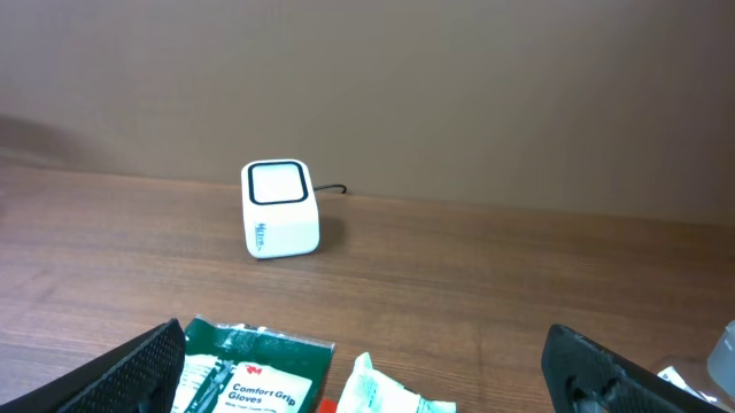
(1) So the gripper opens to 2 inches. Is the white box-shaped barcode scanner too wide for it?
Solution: yes
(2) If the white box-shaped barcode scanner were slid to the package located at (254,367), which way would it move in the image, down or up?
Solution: down
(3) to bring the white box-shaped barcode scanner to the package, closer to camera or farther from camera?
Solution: closer
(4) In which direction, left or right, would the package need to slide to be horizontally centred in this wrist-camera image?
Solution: right
